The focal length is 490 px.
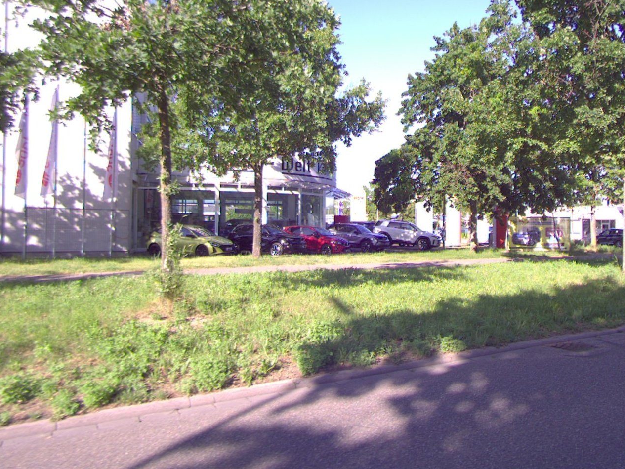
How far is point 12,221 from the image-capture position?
22.5 m

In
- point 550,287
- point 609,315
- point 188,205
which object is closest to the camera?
point 609,315

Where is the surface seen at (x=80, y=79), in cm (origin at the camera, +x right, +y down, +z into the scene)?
(-313, -203, 687)

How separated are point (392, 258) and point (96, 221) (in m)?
13.6

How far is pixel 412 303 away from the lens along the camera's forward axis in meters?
8.79

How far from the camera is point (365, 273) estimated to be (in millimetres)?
13433

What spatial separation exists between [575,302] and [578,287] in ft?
9.96

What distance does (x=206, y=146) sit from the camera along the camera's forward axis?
16621 mm

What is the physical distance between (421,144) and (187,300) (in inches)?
677

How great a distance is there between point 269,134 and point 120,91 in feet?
34.6

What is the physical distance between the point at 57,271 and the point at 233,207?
3638 centimetres

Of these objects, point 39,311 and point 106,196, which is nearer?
point 39,311

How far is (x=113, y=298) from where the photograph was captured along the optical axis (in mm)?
8415

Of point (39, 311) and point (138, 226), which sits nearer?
point (39, 311)

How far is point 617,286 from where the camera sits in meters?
10.1

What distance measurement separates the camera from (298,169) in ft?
94.6

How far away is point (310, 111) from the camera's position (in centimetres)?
1677

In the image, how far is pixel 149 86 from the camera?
273 inches

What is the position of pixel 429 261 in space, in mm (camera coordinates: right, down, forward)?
(4427, 993, 18122)

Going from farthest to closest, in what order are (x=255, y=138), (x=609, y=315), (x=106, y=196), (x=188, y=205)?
(x=188, y=205) > (x=106, y=196) > (x=255, y=138) > (x=609, y=315)

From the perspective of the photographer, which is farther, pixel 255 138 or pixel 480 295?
pixel 255 138

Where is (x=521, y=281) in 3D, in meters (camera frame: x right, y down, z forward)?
(5.34, 1.15, 11.99)

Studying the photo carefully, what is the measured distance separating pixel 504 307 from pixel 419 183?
1483 centimetres
